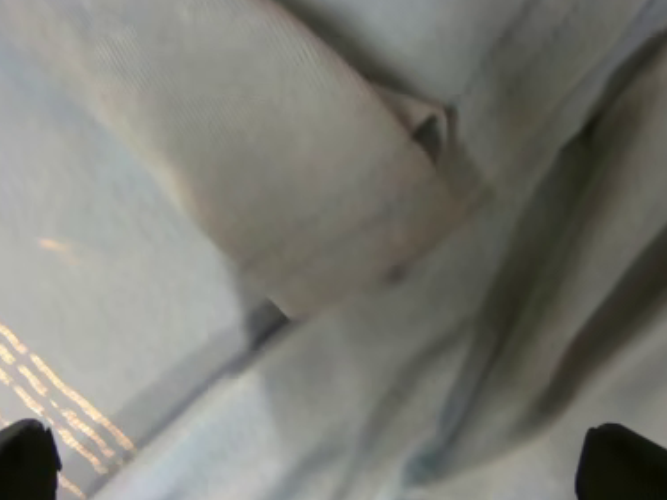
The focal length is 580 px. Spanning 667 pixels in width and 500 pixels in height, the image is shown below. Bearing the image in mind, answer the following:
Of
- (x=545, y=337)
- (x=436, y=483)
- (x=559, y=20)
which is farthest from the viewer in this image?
(x=436, y=483)

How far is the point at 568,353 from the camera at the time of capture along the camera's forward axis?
13.7 cm

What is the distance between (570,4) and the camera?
111 mm

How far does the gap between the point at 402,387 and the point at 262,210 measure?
59mm

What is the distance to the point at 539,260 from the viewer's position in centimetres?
13.1

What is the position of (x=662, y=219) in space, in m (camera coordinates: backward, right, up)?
(-0.122, 0.069, 0.006)

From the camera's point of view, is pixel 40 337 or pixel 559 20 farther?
pixel 40 337

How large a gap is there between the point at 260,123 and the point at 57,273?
80 mm

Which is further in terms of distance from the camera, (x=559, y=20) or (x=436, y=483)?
(x=436, y=483)

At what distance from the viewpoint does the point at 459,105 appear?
123 millimetres

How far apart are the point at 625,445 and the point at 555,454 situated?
7.0cm

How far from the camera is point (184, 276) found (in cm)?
15.6

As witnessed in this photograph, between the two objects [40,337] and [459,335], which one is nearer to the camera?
[459,335]

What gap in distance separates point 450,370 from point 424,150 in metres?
0.057

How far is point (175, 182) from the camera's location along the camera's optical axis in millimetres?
143

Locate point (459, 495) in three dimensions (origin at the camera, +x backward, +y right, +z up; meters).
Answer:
(-0.160, 0.035, -0.068)

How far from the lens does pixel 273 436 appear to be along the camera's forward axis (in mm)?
168

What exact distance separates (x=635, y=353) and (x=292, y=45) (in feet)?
0.343

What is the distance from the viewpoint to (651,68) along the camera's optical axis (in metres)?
0.112

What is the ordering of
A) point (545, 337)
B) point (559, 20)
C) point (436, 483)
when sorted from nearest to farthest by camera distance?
point (559, 20) → point (545, 337) → point (436, 483)

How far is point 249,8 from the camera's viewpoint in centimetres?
12.3

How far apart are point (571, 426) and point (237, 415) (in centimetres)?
9.0

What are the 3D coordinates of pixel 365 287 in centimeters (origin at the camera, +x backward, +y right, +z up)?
(-14.4, 0.8, -0.9)
